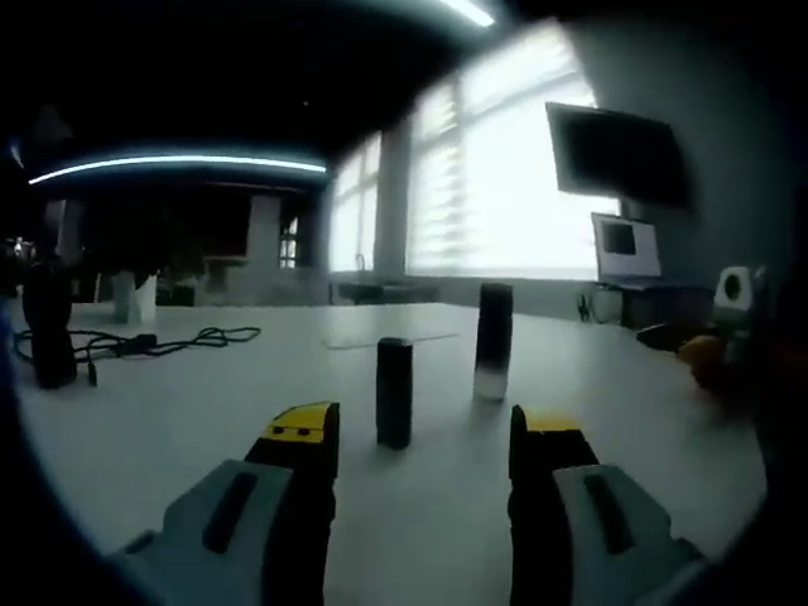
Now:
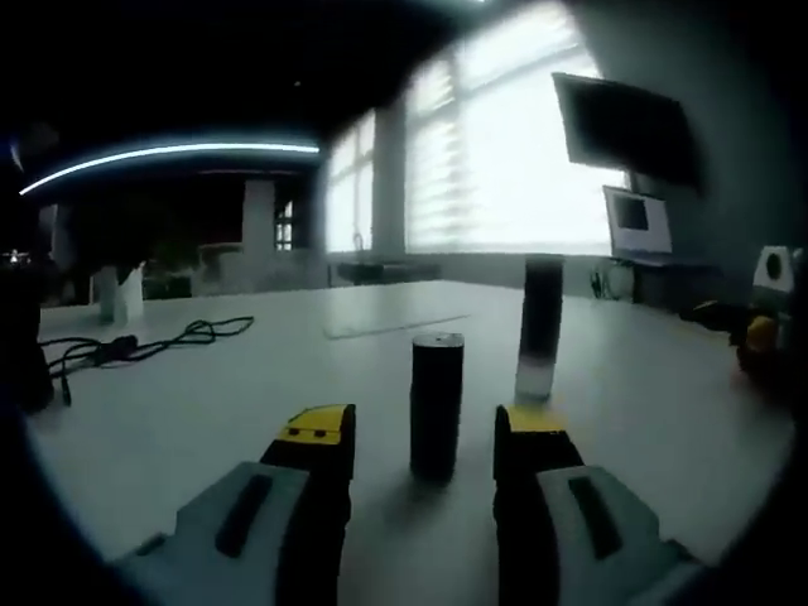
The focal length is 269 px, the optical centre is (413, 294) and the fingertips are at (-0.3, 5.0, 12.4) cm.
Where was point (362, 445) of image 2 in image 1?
[346, 443]
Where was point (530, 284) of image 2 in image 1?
[484, 307]
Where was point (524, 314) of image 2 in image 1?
[480, 329]
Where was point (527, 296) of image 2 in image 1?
[481, 316]
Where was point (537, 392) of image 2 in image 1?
[493, 394]
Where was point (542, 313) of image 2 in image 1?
[493, 328]
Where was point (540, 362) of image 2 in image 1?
[494, 370]
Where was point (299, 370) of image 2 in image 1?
[302, 373]
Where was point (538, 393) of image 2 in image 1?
[494, 396]
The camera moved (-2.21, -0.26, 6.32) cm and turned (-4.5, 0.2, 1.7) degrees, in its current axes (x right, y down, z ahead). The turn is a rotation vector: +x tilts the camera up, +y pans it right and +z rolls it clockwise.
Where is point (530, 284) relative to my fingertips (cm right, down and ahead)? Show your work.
Match in image 1: (484, 307)
Lens distortion: too large to triangulate
Estimated depth ≈ 19.5 cm
Right of the camera ≈ 9.1 cm
Down from the camera ≈ -0.7 cm
Offset = (right, down, depth) − fingertips = (9.1, -0.7, 19.5) − (-0.3, 5.0, 12.4) = (9.4, -5.7, 7.1) cm
Would the fingertips close on that exact spot? no
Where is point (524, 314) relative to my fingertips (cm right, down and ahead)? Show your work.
Match in image 1: (480, 329)
Lens distortion: too large to triangulate
Estimated depth ≈ 20.3 cm
Right of the camera ≈ 8.9 cm
Down from the camera ≈ 1.7 cm
Offset = (right, down, depth) − fingertips = (8.9, 1.7, 20.3) − (-0.3, 5.0, 12.4) = (9.2, -3.3, 7.9) cm
Would the fingertips close on that exact spot? no
